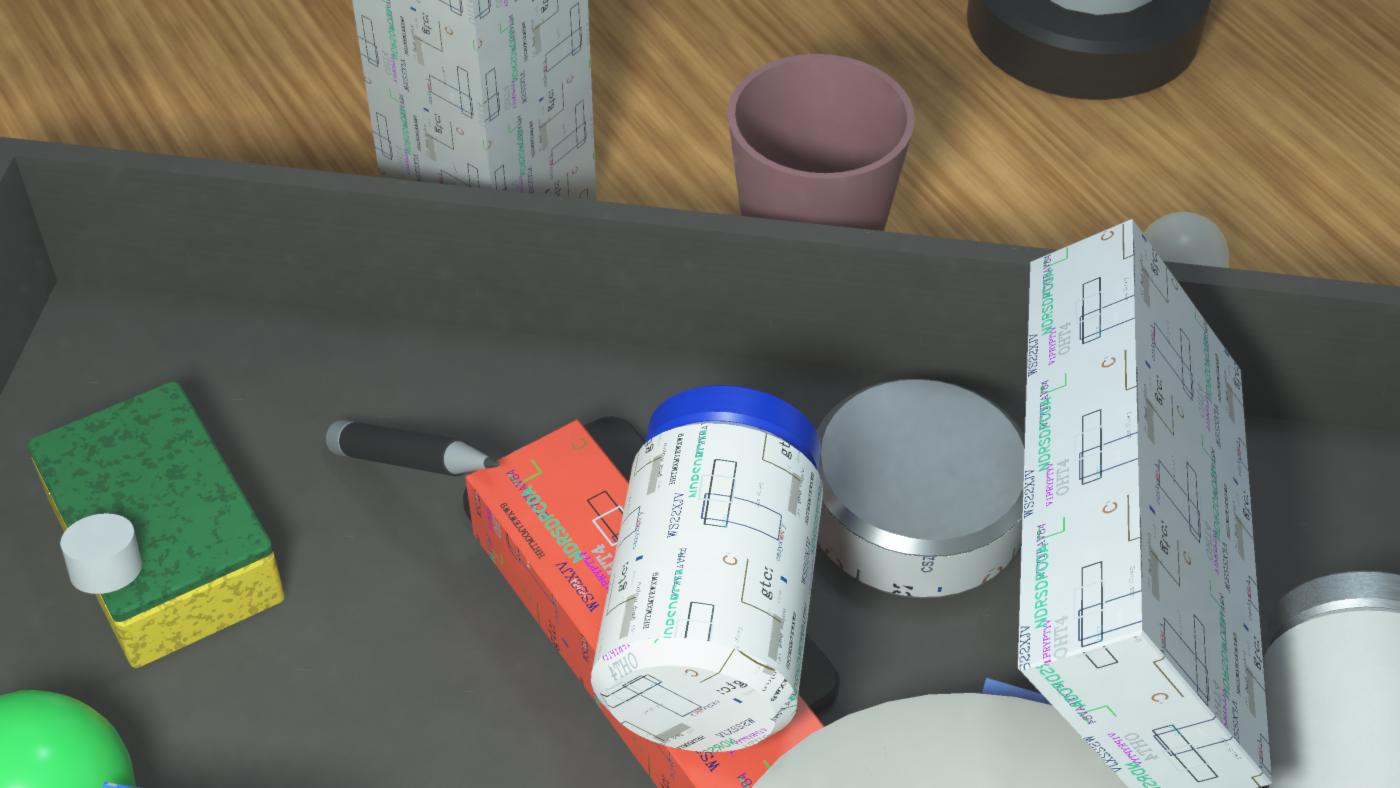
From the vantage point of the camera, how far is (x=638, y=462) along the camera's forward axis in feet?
2.161

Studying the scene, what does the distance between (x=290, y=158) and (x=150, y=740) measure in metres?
0.306

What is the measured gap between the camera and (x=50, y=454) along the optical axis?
736 millimetres

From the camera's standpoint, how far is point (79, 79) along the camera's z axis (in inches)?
36.80

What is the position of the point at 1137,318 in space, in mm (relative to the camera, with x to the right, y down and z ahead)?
(143, -25, 645)

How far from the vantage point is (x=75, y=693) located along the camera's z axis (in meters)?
0.711

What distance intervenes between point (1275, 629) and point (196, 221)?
1.468 ft

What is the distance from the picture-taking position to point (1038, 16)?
916 mm

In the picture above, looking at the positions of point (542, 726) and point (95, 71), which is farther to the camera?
point (95, 71)

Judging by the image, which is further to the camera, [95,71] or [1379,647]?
[95,71]

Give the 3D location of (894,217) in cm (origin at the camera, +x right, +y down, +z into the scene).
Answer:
(8.6, -7.8, 87.9)

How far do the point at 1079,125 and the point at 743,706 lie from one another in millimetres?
413

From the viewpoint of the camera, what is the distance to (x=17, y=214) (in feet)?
2.621

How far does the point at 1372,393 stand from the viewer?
0.781 m

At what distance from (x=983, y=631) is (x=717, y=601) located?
163mm

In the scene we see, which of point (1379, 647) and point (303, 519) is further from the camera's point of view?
point (303, 519)

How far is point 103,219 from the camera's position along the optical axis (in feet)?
2.661
